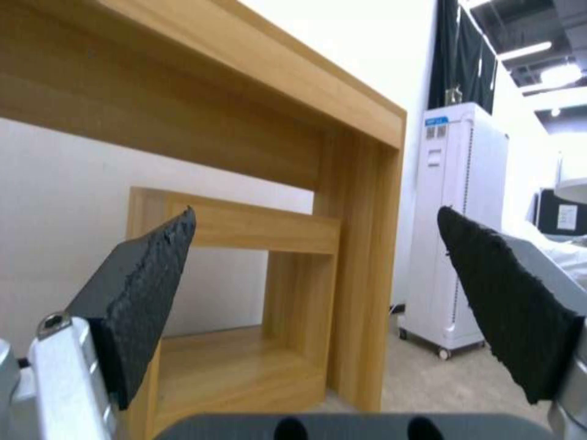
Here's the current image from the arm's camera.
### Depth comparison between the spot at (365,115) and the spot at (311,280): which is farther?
The spot at (311,280)

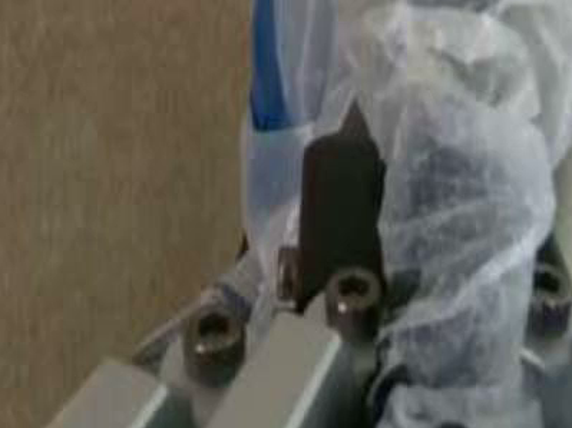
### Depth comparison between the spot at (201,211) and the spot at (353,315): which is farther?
The spot at (201,211)

